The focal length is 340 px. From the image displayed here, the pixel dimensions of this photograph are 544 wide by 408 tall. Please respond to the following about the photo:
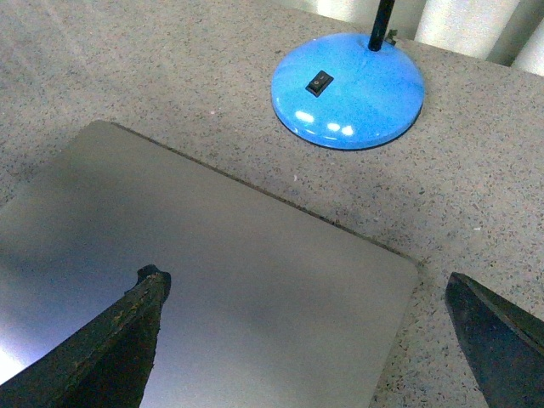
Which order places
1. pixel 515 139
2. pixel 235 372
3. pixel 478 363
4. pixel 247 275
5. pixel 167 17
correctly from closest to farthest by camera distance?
pixel 478 363 → pixel 235 372 → pixel 247 275 → pixel 515 139 → pixel 167 17

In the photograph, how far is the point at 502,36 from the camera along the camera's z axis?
0.321m

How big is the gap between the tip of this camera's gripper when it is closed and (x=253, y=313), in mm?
127

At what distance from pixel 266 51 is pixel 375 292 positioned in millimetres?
276

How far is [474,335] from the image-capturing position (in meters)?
0.087

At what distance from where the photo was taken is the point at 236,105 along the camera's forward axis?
1.066 feet

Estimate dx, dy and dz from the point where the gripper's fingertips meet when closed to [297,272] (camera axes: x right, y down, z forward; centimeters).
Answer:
(0.9, 2.1, 12.9)

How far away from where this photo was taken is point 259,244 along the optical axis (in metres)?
0.242

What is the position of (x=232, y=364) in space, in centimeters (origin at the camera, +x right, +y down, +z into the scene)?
(-2.4, 9.5, 20.5)

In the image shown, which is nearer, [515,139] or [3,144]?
[515,139]

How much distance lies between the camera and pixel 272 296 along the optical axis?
0.222 meters

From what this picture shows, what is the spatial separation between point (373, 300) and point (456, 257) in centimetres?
7.2

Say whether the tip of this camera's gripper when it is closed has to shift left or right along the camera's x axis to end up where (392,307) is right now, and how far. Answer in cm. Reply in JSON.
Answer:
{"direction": "right", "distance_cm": 6.8}

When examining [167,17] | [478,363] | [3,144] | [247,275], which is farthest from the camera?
[167,17]

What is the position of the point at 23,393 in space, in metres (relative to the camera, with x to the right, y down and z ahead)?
(-0.041, 0.031, 0.055)

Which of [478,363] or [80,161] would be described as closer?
[478,363]

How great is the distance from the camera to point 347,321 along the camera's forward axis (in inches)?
8.31

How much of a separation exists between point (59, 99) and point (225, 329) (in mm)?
301

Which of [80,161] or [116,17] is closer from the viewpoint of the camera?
[80,161]

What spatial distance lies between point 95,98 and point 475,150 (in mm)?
363

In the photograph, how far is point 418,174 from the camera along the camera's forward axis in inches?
10.73

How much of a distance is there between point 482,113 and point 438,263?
0.511 ft

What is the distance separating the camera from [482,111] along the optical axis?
0.300m

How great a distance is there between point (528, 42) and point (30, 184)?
47.3 cm

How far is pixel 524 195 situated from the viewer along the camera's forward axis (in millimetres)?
257

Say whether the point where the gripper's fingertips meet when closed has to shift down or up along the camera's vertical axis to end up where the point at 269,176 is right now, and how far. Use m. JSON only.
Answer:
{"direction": "up", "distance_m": 0.049}

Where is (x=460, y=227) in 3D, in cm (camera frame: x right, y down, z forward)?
(13.8, 1.4, 24.8)
